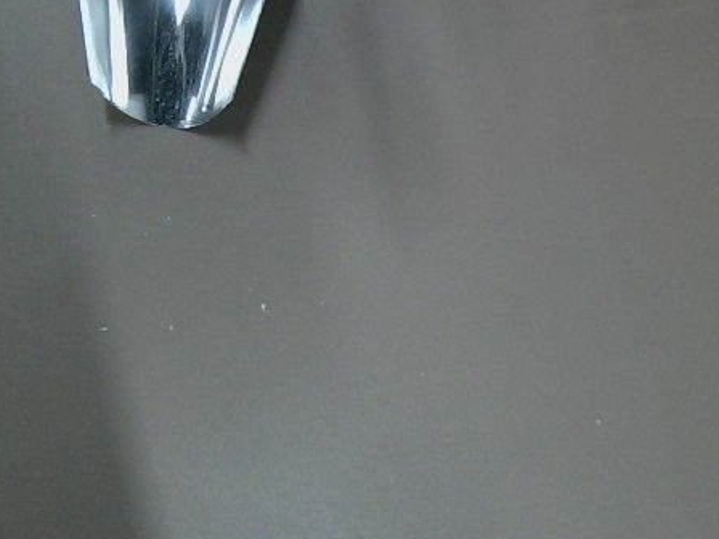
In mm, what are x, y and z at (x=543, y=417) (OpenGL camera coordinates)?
(97, -78, -396)

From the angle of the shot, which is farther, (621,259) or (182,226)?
(621,259)

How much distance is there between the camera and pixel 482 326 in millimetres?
392

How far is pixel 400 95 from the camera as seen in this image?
38.7cm

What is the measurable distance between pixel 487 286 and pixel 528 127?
88 mm

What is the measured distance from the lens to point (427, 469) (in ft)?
1.27

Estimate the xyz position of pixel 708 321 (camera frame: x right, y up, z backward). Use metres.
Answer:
(0.191, -0.028, -0.408)

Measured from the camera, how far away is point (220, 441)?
37.5cm

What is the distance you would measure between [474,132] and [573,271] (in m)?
0.09

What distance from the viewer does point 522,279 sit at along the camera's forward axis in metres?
0.40

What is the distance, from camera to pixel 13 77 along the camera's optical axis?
0.36 m

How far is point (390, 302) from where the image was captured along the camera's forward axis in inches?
15.19

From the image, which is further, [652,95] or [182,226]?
[652,95]

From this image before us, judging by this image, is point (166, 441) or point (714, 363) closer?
point (166, 441)

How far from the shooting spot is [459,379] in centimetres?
39.0

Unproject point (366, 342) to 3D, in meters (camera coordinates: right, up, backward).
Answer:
(0.004, -0.038, -0.384)

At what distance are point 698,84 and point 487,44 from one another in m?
0.12

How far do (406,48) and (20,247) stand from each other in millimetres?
220

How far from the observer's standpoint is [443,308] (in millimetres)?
389

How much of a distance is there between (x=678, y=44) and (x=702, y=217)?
97 millimetres

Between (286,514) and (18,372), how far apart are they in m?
0.15
